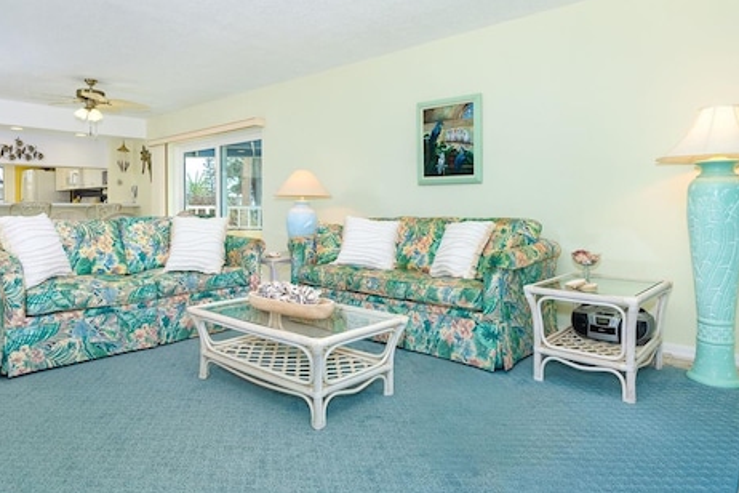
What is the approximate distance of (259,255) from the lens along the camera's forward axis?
386cm

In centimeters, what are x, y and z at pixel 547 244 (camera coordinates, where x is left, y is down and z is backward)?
(-116, -2, -315)

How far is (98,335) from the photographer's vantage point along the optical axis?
10.0 ft

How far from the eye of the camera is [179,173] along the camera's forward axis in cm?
709

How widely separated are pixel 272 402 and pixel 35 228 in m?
2.09

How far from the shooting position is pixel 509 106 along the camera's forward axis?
3521 mm

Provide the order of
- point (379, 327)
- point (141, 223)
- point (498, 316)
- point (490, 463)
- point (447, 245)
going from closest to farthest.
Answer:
point (490, 463)
point (379, 327)
point (498, 316)
point (447, 245)
point (141, 223)

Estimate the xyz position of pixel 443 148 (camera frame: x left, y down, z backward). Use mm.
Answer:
(-605, -804, -3905)

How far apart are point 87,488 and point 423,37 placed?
3551 millimetres

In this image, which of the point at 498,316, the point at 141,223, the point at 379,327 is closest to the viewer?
the point at 379,327

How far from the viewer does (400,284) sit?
10.3 feet

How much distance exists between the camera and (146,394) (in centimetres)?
249

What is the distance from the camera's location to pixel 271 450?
193cm

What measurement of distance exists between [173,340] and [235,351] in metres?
0.94

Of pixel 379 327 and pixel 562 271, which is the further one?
pixel 562 271

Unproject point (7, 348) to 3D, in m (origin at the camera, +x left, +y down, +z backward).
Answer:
(1.94, 0.54, -2.71)

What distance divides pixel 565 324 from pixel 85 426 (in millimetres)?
2848

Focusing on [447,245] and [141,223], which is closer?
[447,245]

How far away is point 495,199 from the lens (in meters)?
3.67

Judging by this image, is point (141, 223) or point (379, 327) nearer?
point (379, 327)

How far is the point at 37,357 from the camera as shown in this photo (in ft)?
9.23

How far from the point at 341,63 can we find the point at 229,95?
1.99m

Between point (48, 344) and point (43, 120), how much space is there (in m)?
4.60
